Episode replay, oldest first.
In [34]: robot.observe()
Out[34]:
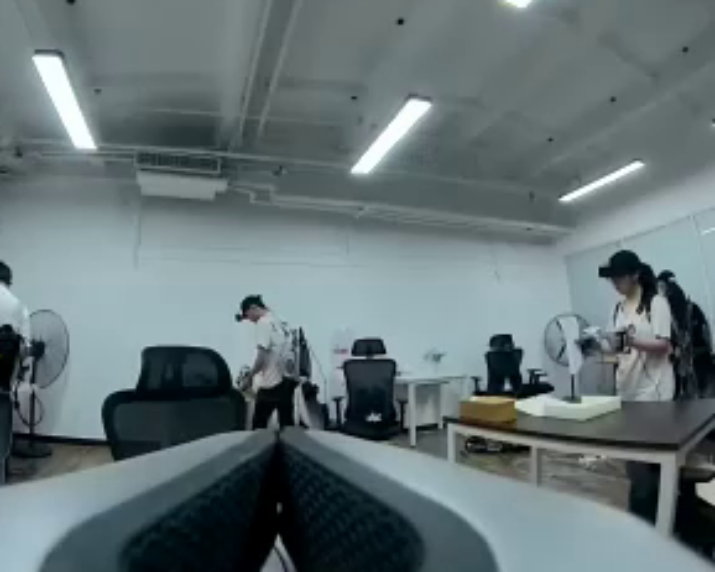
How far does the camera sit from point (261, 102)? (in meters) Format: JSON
{"answer_m": 3.43}
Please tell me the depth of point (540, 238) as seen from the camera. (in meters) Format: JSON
{"answer_m": 6.33}
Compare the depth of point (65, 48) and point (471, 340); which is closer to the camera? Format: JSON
{"answer": "point (65, 48)"}
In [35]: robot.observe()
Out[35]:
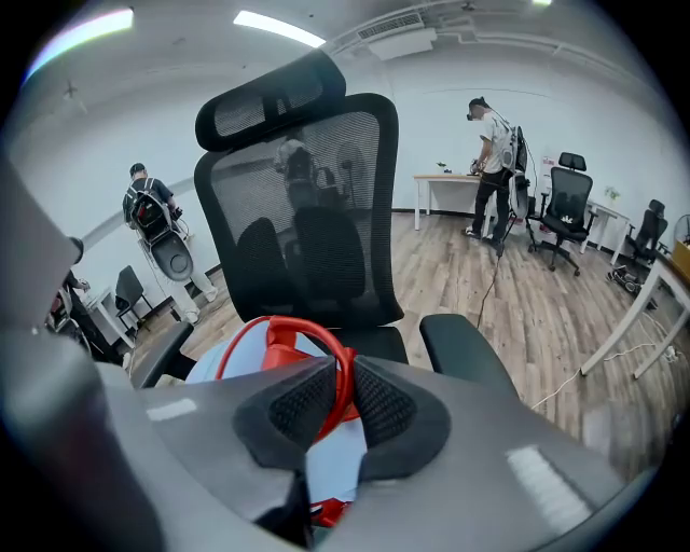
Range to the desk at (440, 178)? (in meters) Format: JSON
{"answer_m": 1.63}
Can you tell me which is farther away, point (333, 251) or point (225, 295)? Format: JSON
{"answer": "point (225, 295)"}
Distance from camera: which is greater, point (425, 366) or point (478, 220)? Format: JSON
{"answer": "point (478, 220)"}
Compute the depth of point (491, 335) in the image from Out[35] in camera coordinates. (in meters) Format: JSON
{"answer_m": 0.75}
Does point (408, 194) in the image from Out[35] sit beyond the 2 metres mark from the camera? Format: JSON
{"answer": true}
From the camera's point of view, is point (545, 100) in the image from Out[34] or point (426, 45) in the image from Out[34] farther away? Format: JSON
{"answer": "point (545, 100) in the image from Out[34]"}
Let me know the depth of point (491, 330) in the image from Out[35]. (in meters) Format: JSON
{"answer_m": 0.78}
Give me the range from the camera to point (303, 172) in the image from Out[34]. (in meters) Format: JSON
{"answer_m": 4.18}
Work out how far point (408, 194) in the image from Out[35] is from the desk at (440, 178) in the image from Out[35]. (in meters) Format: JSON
{"answer_m": 1.28}
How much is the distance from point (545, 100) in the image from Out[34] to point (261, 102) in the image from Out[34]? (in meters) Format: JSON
{"answer_m": 3.26}
